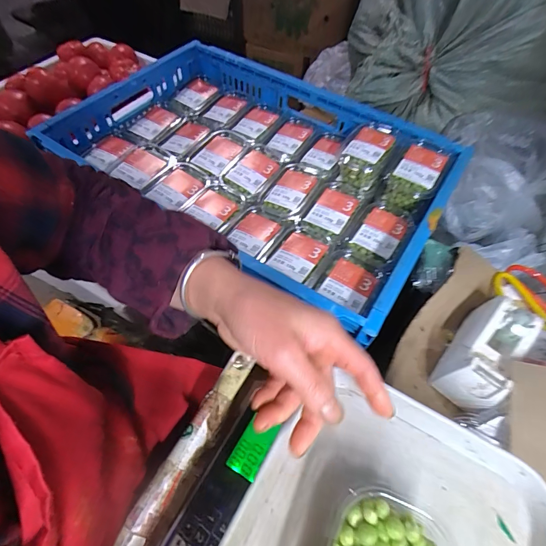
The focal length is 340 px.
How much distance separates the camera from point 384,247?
50.7 centimetres

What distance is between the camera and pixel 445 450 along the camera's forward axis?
0.932 feet

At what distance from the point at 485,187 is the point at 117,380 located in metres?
0.649

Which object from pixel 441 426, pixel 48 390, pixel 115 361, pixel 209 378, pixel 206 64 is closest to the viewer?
pixel 48 390

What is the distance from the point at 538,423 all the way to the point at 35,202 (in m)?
0.484

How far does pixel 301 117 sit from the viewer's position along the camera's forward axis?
2.271ft

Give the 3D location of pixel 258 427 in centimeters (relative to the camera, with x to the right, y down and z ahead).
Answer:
(-1.0, 10.9, 23.8)

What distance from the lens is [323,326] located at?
0.764 ft

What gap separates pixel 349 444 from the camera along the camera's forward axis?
0.937ft

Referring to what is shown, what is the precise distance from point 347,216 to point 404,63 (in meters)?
0.322

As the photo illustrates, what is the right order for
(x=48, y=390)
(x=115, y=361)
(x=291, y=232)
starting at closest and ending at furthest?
(x=48, y=390)
(x=115, y=361)
(x=291, y=232)

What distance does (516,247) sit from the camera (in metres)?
0.533

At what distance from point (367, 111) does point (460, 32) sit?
0.183 m

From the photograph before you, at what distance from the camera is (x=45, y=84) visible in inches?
29.91

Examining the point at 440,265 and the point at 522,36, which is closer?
the point at 440,265

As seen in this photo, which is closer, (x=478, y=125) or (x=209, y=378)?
(x=209, y=378)

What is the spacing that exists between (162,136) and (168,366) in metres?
0.445

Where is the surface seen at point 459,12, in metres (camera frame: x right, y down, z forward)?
(0.306, -0.427, 0.553)

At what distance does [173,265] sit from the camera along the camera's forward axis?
260 millimetres

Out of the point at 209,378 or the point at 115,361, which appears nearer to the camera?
the point at 115,361

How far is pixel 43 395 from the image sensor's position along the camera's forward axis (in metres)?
0.210

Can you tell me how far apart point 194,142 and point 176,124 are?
0.085m

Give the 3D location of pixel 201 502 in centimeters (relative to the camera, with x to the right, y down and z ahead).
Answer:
(-6.5, 21.0, 30.8)
